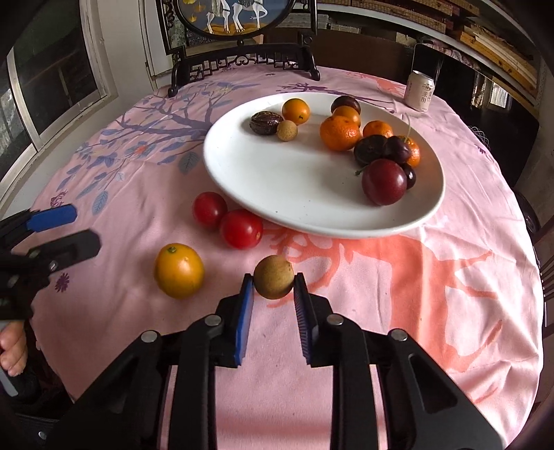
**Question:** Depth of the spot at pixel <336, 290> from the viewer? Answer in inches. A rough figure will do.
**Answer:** Roughly 5 in from the viewpoint.

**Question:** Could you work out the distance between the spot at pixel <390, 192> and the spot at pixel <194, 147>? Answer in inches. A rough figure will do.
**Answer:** Around 9 in.

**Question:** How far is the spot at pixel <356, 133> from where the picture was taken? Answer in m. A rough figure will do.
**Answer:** Close to 0.20 m.

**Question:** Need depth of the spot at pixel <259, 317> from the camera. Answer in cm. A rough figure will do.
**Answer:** It's roughly 13 cm from the lens.

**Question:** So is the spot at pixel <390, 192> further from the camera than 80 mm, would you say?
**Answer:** Yes

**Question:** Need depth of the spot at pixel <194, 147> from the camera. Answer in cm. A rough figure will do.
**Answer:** Maybe 25 cm.

